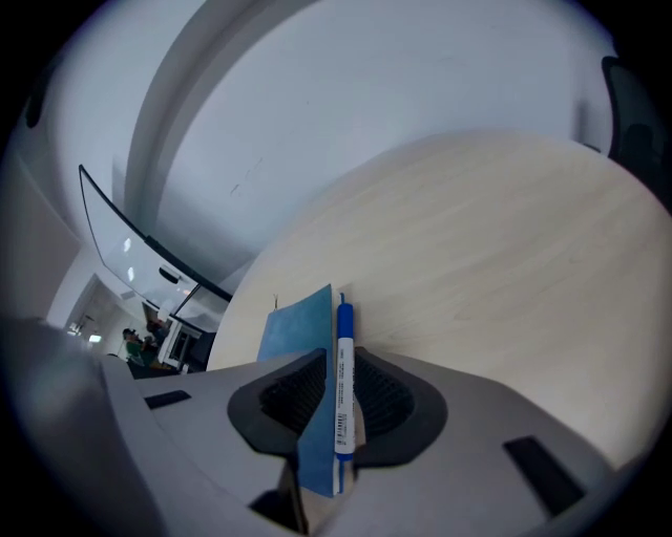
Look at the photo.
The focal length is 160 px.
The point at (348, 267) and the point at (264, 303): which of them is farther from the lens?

point at (264, 303)

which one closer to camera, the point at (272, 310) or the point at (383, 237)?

point at (383, 237)

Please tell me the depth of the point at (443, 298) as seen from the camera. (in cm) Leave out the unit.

13.4

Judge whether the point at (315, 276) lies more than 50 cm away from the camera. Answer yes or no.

No.

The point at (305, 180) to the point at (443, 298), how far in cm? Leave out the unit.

64.9

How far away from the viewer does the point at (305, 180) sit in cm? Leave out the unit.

59.4

